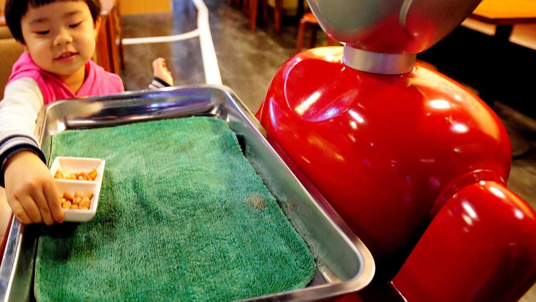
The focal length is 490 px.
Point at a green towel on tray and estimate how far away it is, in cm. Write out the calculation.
Pixel: (166, 227)
Edges: (38, 249), (280, 210)
Size in pixels = √((280 - 38)² + (249 - 210)²) = 245 px
Real size ≈ 28.8 cm
Distance = focal length × real size / size in pixels = 490 × 28.8 / 245 = 57.6 cm
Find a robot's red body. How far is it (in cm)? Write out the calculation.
Pixel: (413, 185)
Edges: (299, 56), (514, 300)
Size in pixels = √((514 - 299)² + (300 - 56)²) = 325 px
Real size ≈ 40.8 cm
Distance = focal length × real size / size in pixels = 490 × 40.8 / 325 = 61.5 cm
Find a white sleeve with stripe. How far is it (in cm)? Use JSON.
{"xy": [13, 124], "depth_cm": 73.9}
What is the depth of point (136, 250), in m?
0.556
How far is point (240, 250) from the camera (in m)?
0.548
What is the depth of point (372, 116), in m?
0.632
